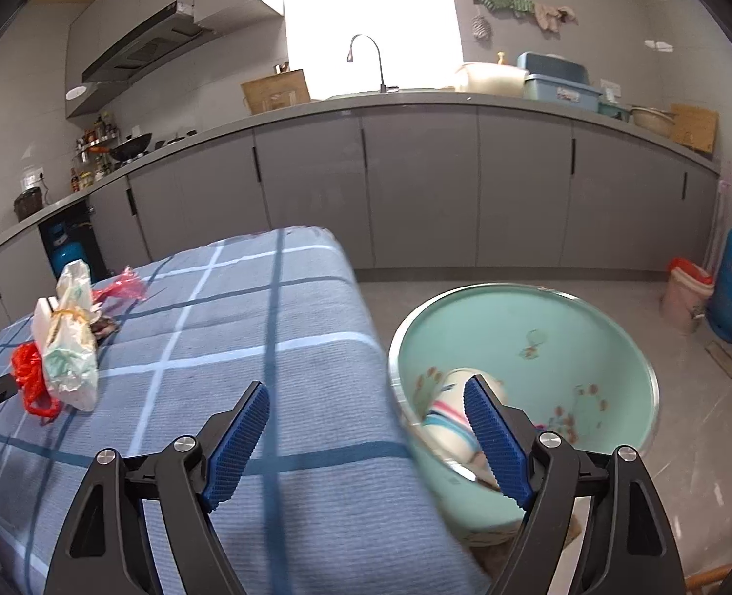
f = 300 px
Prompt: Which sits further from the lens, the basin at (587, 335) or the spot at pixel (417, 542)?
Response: the basin at (587, 335)

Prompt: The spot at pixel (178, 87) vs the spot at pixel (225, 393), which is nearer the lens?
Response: the spot at pixel (225, 393)

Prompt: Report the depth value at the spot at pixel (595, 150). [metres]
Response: 0.851 m

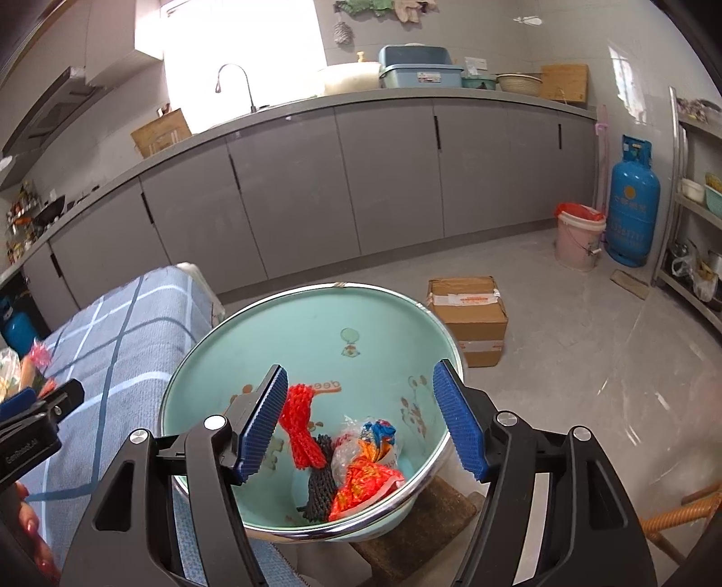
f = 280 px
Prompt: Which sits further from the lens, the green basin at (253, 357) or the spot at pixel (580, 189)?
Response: the spot at pixel (580, 189)

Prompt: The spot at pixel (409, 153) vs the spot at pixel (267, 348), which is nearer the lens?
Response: the spot at pixel (267, 348)

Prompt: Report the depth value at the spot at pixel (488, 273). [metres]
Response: 1.106 m

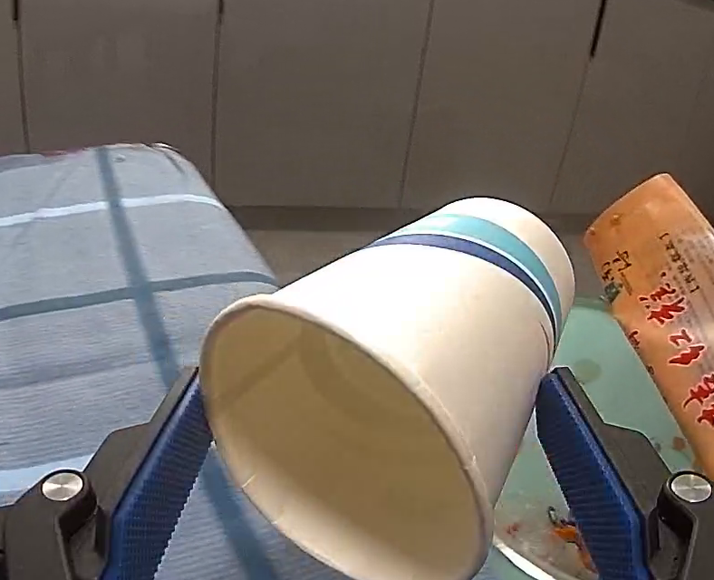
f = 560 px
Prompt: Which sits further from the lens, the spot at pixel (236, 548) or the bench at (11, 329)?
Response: the bench at (11, 329)

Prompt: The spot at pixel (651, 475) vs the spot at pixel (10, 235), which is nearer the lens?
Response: the spot at pixel (651, 475)

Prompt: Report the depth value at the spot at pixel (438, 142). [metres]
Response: 1.222 m

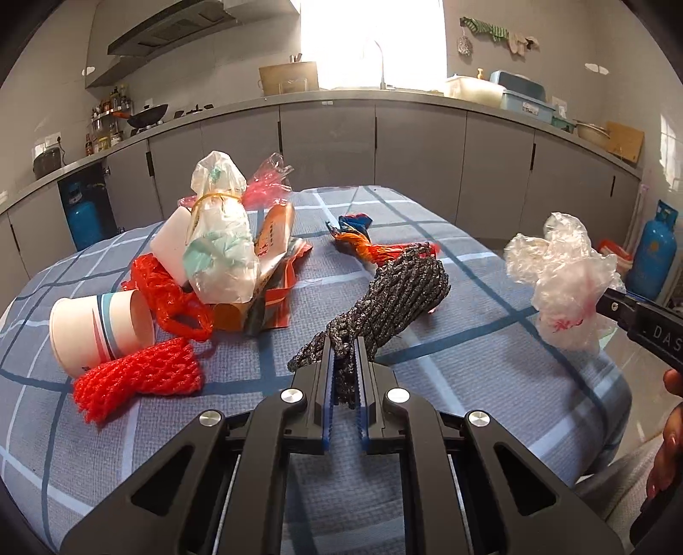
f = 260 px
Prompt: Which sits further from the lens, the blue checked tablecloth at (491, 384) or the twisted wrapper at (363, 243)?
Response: the twisted wrapper

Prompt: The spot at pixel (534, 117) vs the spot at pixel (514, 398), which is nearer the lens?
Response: the spot at pixel (514, 398)

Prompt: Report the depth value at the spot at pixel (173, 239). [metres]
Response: 0.207 m

